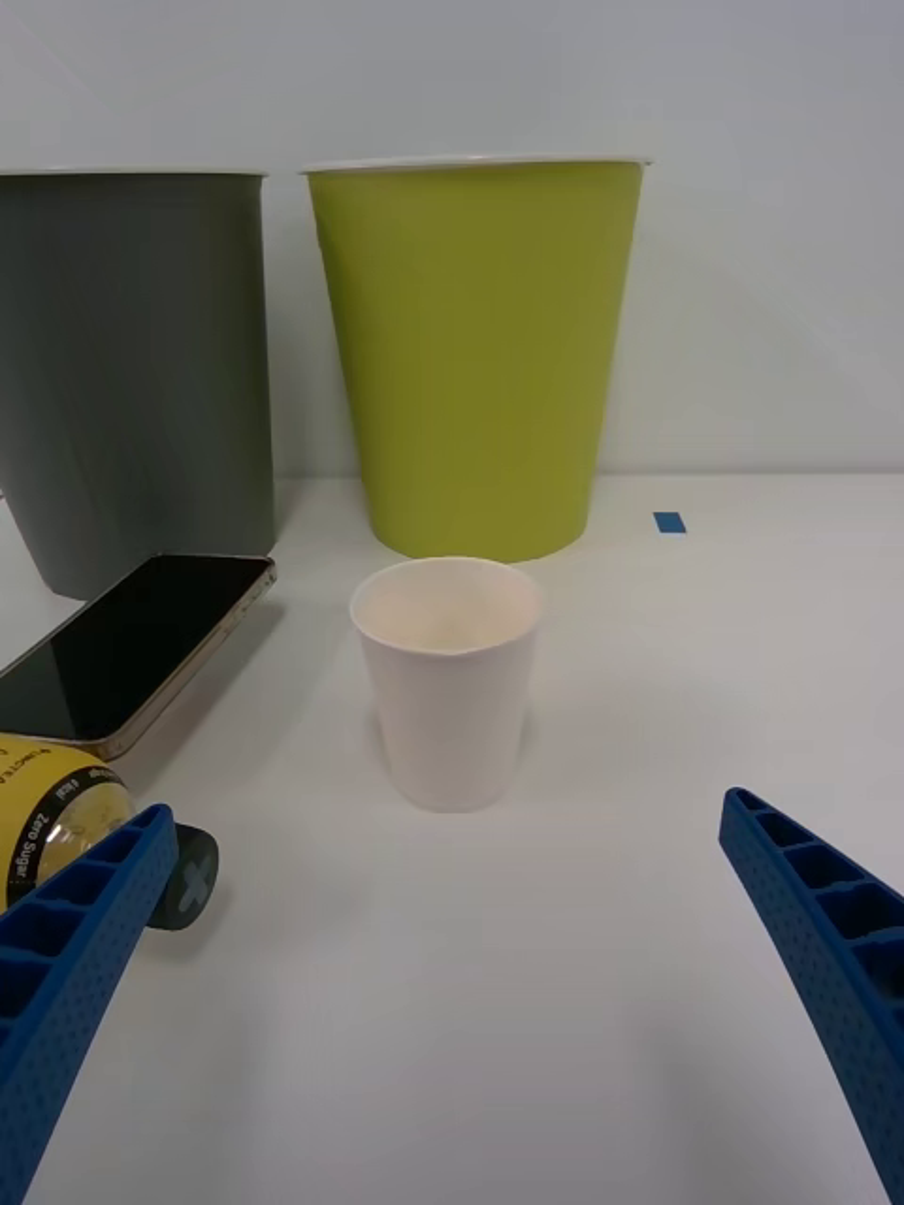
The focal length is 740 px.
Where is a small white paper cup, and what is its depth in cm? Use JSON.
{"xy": [451, 678], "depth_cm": 24.9}
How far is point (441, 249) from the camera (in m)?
0.375
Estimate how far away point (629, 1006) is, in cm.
22.0
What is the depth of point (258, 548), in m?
0.498
